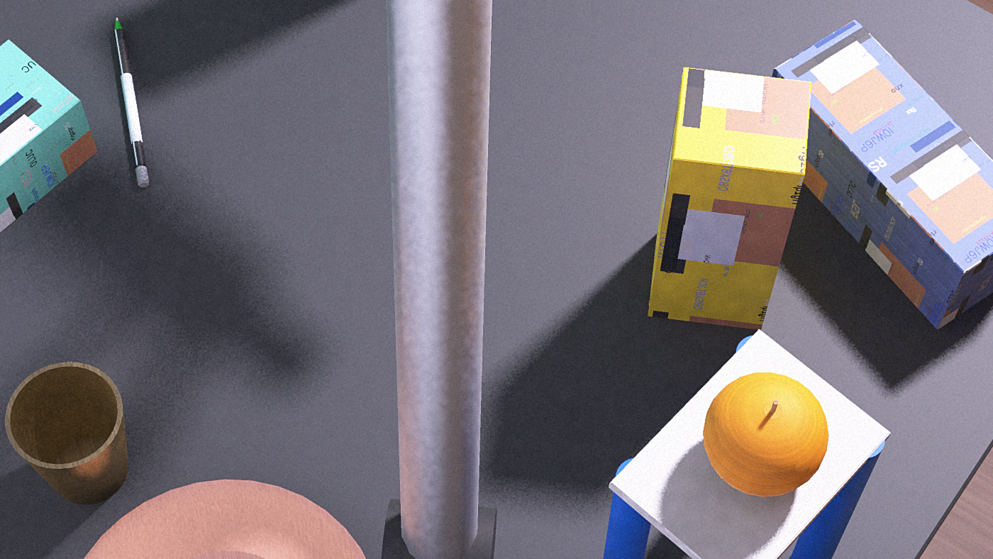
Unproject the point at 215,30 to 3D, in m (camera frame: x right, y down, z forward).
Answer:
(-0.203, -0.180, 1.376)

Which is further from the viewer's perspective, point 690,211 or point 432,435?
point 690,211

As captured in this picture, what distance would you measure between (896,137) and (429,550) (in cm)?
44.3

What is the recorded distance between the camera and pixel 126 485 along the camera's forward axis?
1.21 meters

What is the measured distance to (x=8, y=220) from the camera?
129.3 centimetres

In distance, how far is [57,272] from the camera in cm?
128.1

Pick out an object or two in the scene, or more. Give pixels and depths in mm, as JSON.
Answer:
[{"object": "cup", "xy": [71, 430], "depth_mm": 1211}]

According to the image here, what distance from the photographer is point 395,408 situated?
4.051 feet

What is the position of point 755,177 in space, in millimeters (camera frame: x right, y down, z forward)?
(149, -59, 1098)

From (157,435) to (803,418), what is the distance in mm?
460

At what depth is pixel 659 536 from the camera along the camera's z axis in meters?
1.19

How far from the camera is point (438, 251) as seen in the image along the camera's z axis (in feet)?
2.70

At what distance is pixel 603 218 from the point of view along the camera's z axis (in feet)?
4.27

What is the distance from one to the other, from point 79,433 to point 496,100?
0.37m

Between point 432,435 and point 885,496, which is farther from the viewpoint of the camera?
point 885,496

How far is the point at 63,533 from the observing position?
119.3 cm

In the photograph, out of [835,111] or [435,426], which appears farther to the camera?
[835,111]

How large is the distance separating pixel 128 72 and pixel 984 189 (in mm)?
596
